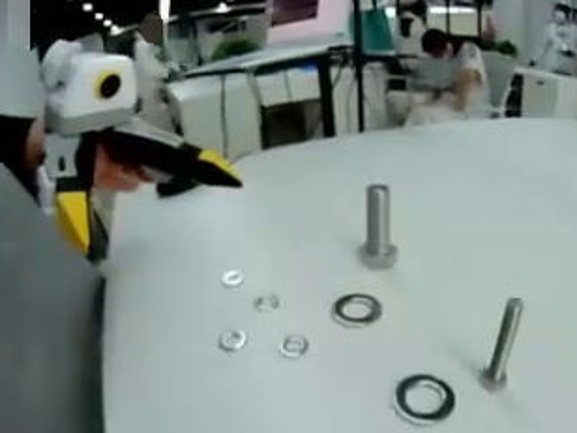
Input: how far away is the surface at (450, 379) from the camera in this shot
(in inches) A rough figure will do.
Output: 8 inches
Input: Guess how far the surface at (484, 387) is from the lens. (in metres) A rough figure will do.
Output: 0.20 metres
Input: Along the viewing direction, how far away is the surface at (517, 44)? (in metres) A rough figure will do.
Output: 3.76 metres
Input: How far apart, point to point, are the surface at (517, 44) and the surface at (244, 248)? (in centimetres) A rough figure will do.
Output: 478 centimetres
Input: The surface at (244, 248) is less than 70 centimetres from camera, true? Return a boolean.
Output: True
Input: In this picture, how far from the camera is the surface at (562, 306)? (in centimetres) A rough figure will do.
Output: 25 centimetres
